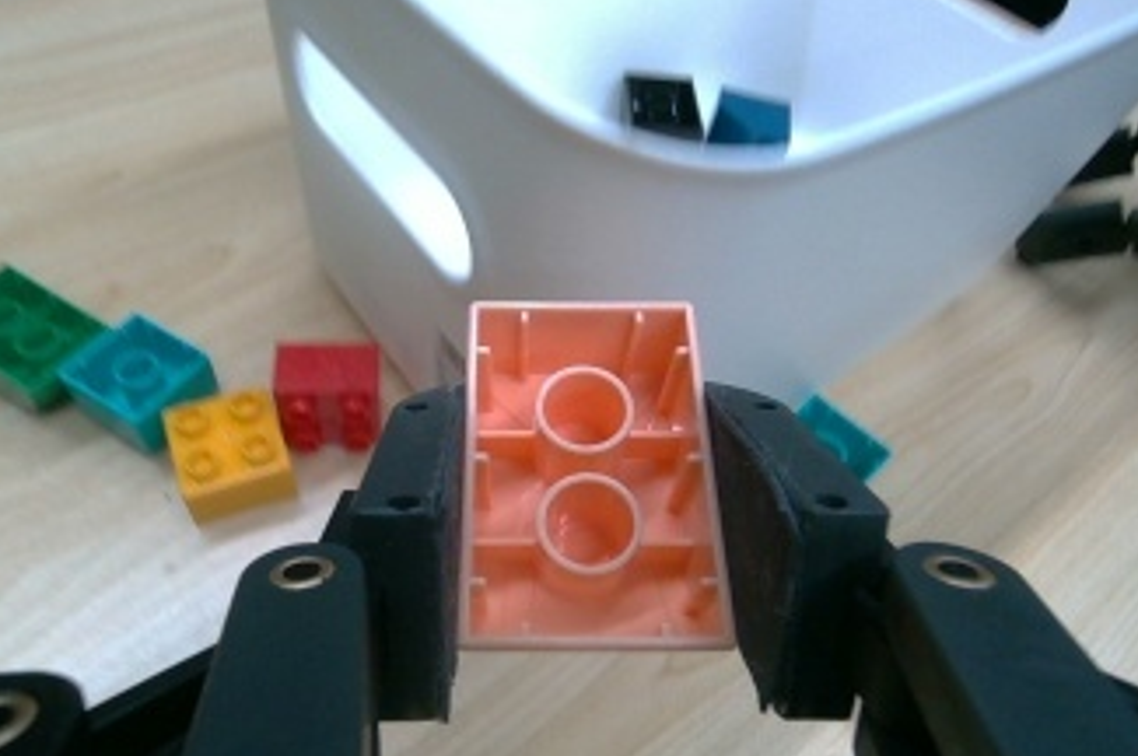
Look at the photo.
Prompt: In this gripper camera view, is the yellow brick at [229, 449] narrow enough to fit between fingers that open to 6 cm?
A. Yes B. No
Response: A. Yes

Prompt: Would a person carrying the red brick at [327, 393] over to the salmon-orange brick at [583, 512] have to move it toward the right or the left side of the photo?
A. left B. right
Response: B. right

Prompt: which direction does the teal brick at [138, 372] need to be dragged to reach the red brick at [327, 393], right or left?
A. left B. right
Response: B. right

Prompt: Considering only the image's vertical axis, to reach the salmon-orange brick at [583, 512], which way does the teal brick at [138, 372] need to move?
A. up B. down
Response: B. down

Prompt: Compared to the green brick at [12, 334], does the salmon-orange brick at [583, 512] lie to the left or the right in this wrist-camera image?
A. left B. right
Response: B. right

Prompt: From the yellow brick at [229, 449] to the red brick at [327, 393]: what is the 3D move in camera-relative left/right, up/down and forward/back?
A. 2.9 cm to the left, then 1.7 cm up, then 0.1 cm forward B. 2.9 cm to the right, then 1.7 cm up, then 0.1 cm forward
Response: B. 2.9 cm to the right, then 1.7 cm up, then 0.1 cm forward

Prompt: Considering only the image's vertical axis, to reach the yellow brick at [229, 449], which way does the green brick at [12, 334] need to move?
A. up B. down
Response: B. down

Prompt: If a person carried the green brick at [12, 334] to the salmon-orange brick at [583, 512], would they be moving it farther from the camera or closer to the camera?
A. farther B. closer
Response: B. closer

